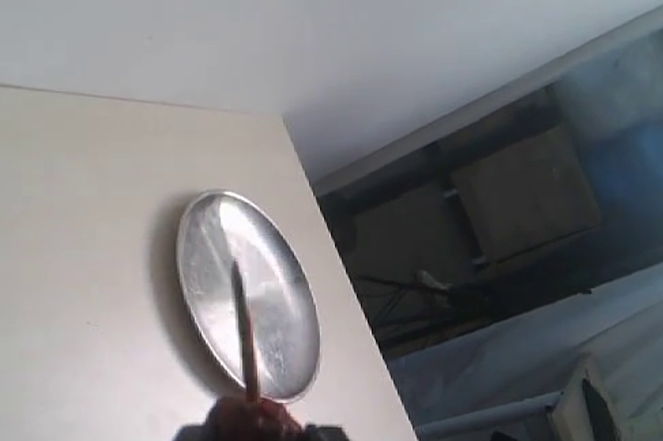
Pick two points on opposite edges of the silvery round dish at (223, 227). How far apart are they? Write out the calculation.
Physical size ≈ 19.9 cm
Edges: (198, 197), (298, 397)
Size in pixels = sqrt((298 - 198)^2 + (397 - 197)^2) = 224 px
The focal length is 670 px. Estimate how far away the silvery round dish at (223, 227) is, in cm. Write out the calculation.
Depth = focal length * physical size / size in pixels = 670 * 19.9 / 224 = 59.5 cm
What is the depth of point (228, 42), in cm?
56.0
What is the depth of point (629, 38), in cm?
115.9
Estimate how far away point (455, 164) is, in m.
2.256
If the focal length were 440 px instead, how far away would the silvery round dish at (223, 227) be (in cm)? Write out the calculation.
Depth = focal length * physical size / size in pixels = 440 * 19.9 / 224 = 39.1 cm
